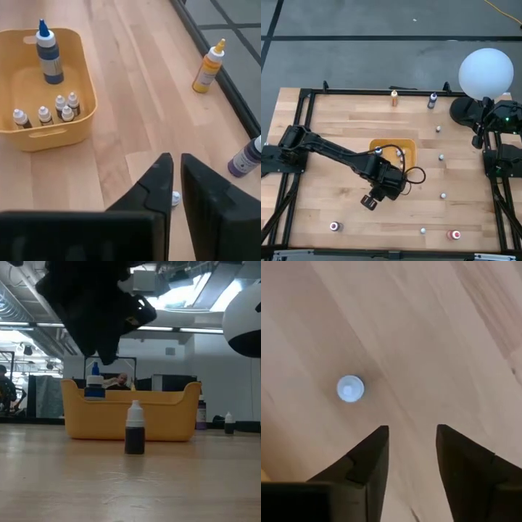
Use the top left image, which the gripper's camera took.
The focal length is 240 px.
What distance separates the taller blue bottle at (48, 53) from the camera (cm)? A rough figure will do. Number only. 39
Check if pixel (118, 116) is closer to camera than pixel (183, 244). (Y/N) N.
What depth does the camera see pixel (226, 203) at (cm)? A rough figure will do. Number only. 6
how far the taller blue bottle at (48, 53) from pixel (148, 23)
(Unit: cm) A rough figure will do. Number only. 31
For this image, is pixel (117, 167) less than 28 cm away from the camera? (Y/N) N.
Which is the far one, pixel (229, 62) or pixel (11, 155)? pixel (229, 62)
